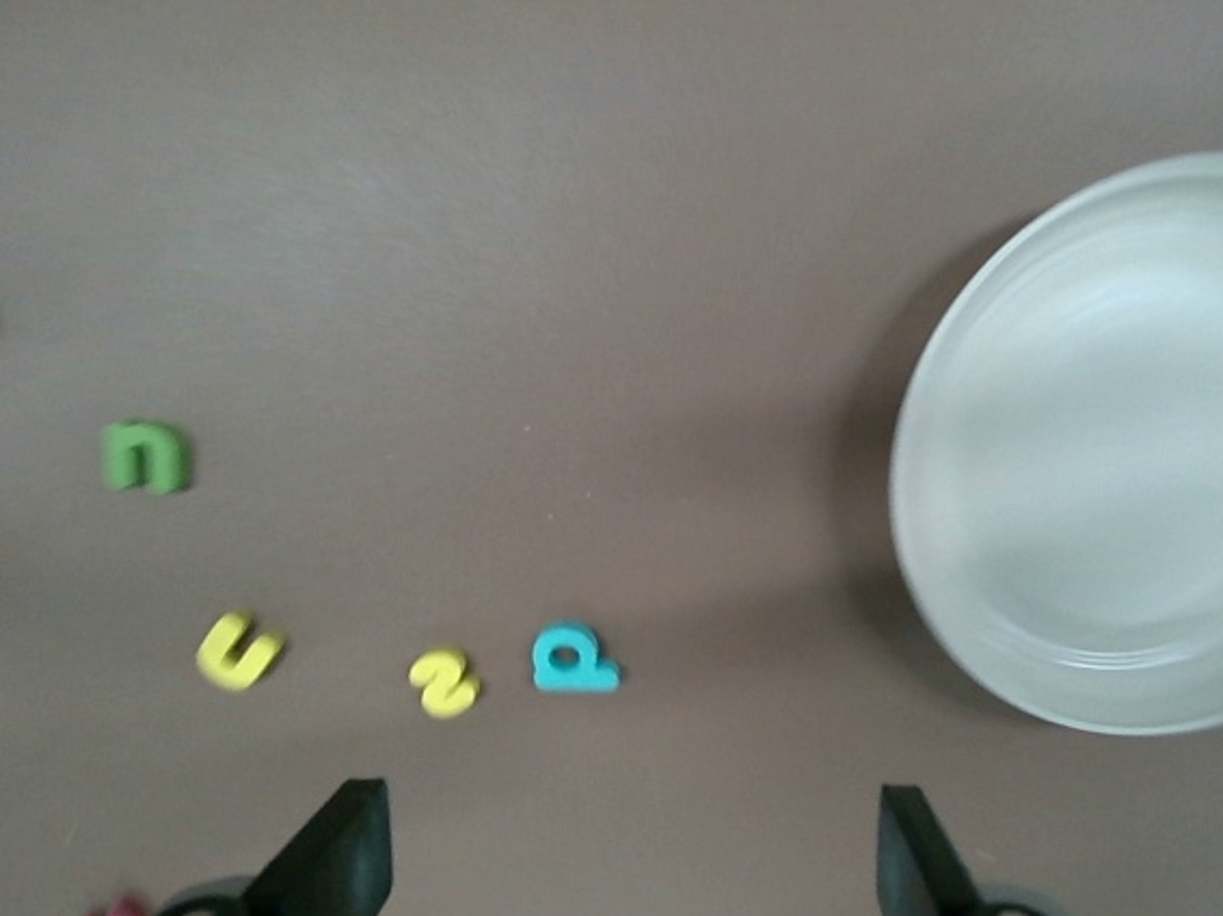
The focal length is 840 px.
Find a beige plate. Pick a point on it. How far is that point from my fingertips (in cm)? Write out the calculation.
Where the fingertips would meet: pixel (641, 804), depth ~ 16.4 cm
Beige plate: pixel (1144, 441), depth ~ 30.1 cm
Ahead = object depth - fingertip depth = 30.1 - 16.4 = 13.7 cm
Right of the fingertips ~ 17.3 cm
Down from the fingertips ~ -8.1 cm
Distance = sqrt(ahead**2 + right**2 + down**2) = sqrt(13.7**2 + 17.3**2 + (-8.1)**2) = 23.5 cm
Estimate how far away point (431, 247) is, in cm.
28.7
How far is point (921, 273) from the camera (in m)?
0.29
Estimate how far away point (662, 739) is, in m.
0.33
